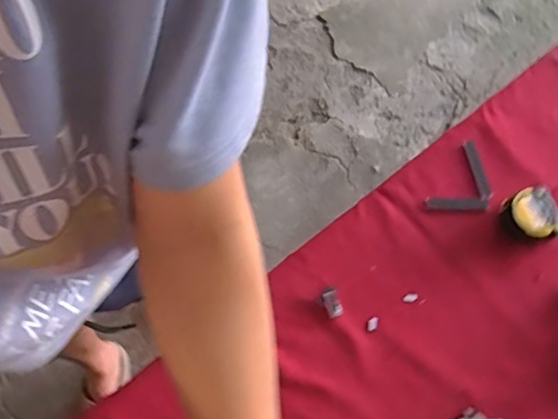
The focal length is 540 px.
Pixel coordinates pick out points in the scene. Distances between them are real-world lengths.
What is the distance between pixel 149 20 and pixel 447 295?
0.560m

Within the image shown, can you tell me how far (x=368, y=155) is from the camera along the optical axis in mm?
1540

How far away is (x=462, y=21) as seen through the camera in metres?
1.748

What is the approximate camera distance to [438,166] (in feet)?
2.472

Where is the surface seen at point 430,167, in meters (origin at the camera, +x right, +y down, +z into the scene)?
(0.209, -0.058, 0.752)

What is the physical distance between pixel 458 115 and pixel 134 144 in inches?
59.06

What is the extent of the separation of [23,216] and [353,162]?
4.194 feet

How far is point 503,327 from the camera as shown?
68.3 cm

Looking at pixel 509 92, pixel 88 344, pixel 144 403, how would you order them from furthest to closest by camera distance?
pixel 88 344
pixel 509 92
pixel 144 403

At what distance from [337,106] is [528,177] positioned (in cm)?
91.3

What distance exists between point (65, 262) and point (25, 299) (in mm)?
129

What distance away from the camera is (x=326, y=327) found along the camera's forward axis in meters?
0.674

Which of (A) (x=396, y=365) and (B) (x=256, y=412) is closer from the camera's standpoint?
(B) (x=256, y=412)

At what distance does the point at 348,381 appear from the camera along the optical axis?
653 millimetres

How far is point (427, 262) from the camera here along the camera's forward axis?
70.3 centimetres

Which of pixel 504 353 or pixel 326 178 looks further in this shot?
pixel 326 178

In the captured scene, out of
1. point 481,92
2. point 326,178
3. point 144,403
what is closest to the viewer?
point 144,403

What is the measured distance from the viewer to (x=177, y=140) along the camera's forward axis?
0.936 feet

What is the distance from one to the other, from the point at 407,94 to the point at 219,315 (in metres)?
1.402

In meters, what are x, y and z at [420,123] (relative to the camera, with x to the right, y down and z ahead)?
(0.414, -0.253, 1.592)

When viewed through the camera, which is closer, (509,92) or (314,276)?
(314,276)

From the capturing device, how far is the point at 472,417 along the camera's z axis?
0.640m

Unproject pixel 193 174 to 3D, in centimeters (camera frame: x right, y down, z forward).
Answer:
(-4.7, -1.9, 30.3)
